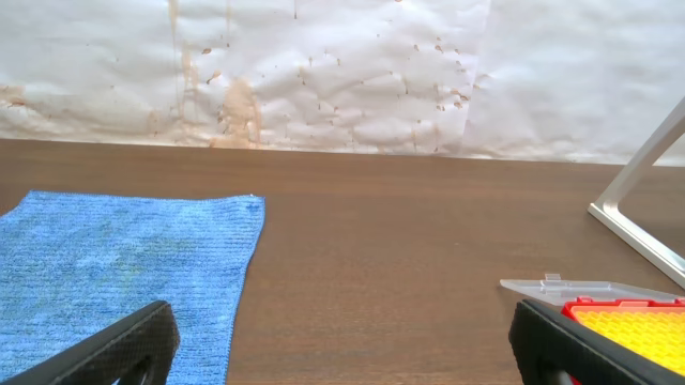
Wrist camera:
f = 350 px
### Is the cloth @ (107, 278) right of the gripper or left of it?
left

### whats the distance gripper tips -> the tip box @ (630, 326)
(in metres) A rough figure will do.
0.29

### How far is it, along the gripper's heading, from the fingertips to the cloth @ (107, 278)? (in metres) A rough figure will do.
0.17

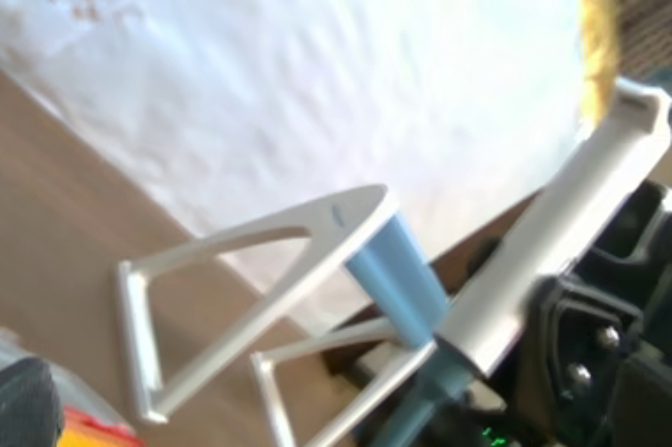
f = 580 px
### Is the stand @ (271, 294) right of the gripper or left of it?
left

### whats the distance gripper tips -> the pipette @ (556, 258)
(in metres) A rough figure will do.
0.16

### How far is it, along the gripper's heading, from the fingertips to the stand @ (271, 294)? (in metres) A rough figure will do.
0.32

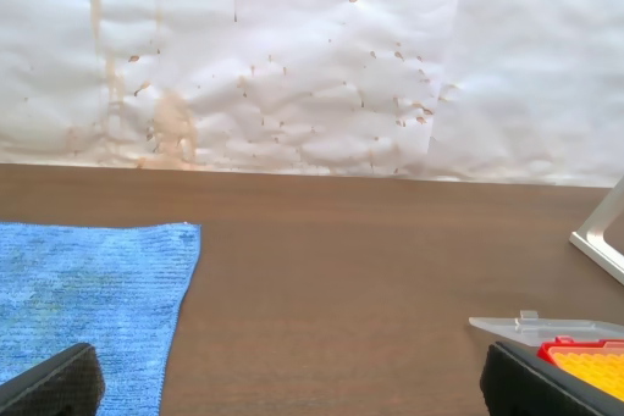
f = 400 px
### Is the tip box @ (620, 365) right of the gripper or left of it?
right

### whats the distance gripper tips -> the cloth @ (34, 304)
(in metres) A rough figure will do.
0.32

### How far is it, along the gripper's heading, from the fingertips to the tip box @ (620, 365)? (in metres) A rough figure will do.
0.14

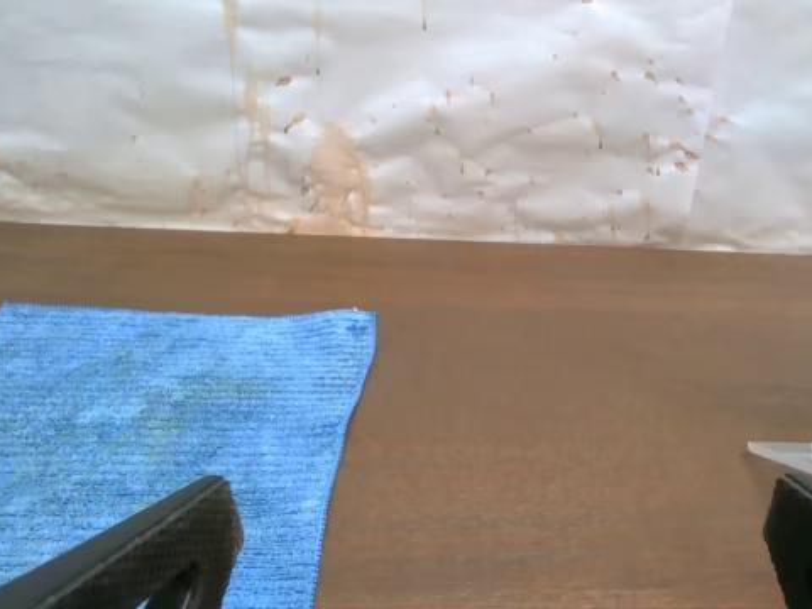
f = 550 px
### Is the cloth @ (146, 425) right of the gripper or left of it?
left

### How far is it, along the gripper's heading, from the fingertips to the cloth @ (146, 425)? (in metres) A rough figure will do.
0.18

